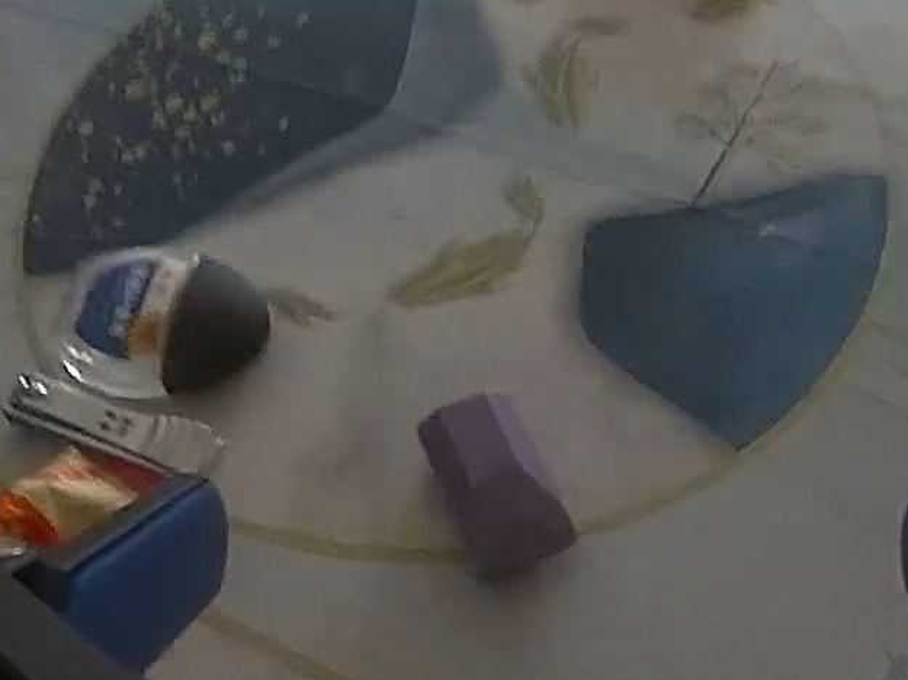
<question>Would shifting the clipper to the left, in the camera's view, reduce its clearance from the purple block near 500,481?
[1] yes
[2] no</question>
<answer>[2]</answer>
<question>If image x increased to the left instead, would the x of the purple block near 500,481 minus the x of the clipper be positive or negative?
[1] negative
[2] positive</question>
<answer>[1]</answer>
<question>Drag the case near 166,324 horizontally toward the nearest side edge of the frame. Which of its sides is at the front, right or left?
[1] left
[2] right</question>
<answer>[1]</answer>
